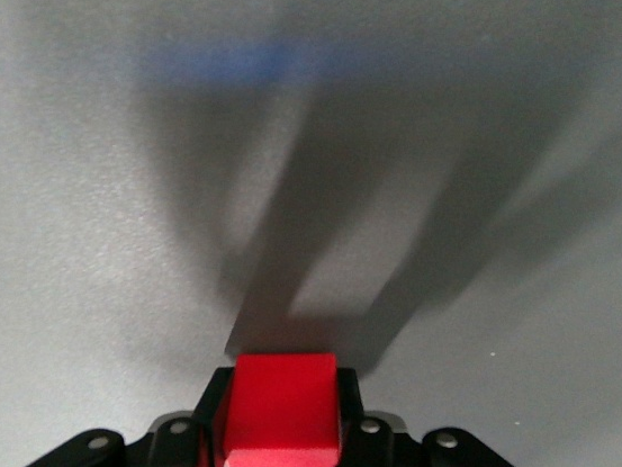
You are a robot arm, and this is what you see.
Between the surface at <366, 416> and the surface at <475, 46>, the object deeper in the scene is the surface at <366, 416>.
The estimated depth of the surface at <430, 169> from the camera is 11.3 centimetres.
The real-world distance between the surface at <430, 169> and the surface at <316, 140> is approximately 3.0 centimetres.
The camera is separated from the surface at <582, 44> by 9.6 centimetres.
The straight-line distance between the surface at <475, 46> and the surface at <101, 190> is 9.7 centimetres.
